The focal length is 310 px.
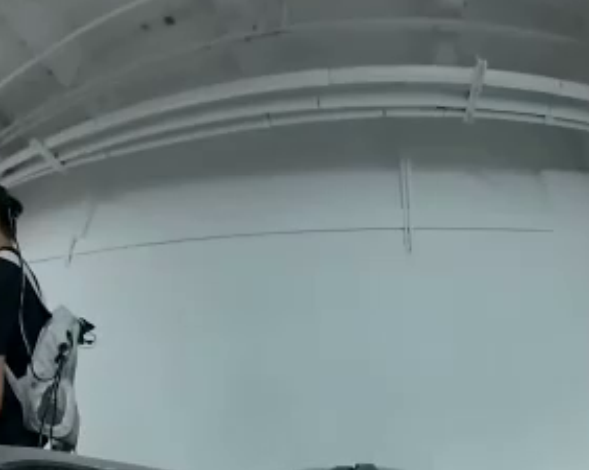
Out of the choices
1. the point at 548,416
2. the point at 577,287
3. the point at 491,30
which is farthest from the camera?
the point at 491,30

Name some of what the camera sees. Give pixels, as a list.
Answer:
- person (3,326)

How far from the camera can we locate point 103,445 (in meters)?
1.484

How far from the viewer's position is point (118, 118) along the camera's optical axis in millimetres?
1946

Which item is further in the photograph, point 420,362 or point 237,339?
point 237,339

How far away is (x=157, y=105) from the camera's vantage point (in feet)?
6.124

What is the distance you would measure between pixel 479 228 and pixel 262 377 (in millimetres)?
1422

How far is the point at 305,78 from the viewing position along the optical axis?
1635mm

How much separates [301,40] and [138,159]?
160.4 centimetres

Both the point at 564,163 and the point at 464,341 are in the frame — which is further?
the point at 564,163

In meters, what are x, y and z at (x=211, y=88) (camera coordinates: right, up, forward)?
(-0.468, 0.820, 1.774)

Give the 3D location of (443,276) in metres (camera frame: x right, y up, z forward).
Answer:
(0.763, -0.195, 1.491)

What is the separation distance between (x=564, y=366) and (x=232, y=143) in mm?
2551

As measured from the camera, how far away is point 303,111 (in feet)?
5.958

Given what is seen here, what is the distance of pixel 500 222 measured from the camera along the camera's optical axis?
61.95 inches

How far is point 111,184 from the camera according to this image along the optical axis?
2588mm

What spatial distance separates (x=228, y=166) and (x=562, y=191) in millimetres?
2233

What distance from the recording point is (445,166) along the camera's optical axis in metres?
1.868
